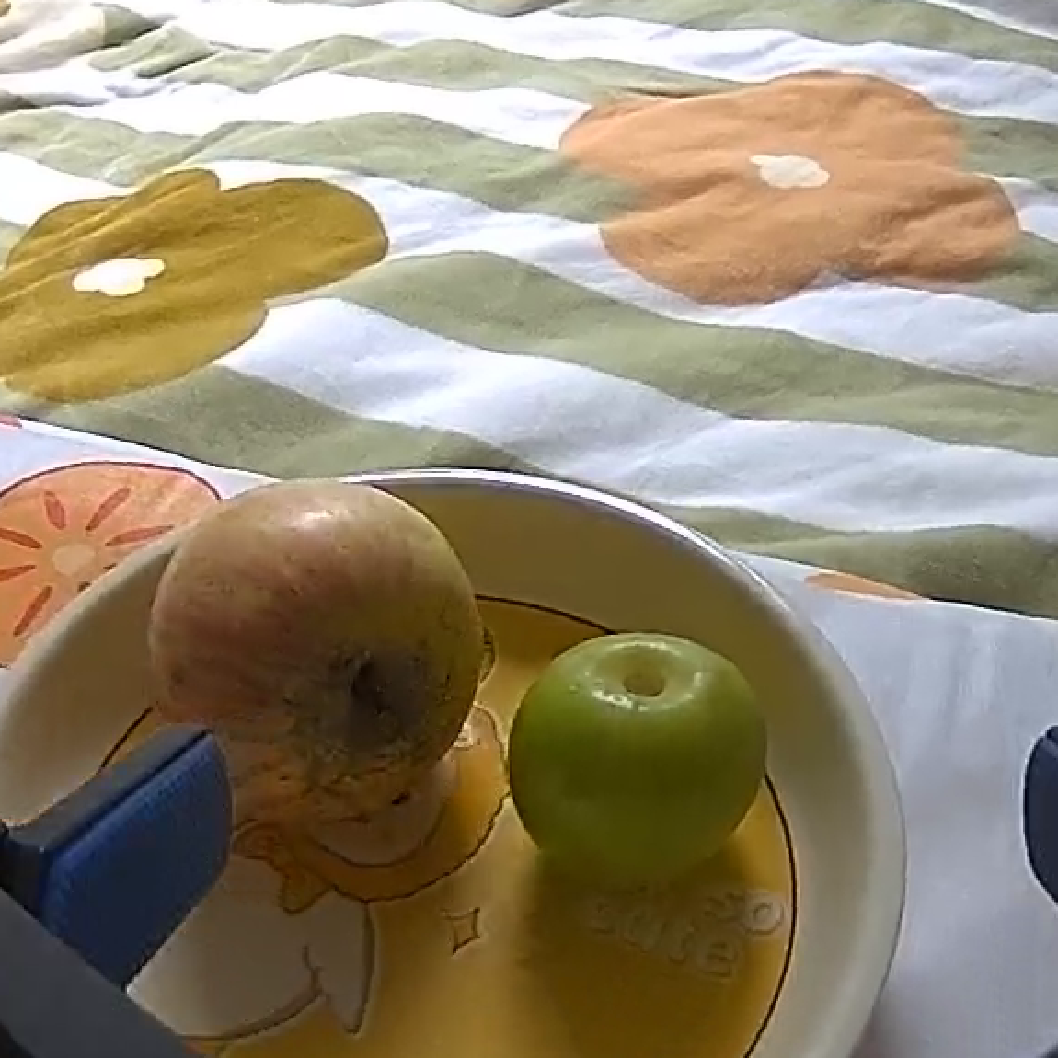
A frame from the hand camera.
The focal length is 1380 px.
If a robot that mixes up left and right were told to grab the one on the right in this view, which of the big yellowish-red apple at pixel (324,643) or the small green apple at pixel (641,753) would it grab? The big yellowish-red apple
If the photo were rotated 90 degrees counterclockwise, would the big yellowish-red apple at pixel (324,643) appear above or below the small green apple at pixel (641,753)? Below
